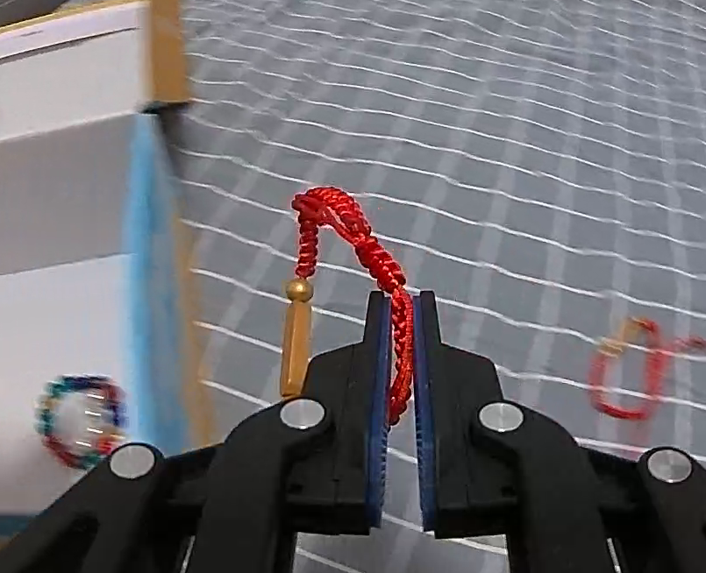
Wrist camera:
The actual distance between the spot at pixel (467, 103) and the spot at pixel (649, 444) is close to 35.3cm.
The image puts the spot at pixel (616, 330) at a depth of 32.3cm.
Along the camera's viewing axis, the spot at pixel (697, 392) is 28.9cm out.
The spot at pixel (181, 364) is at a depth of 27.8cm.
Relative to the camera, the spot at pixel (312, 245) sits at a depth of 16.0cm.
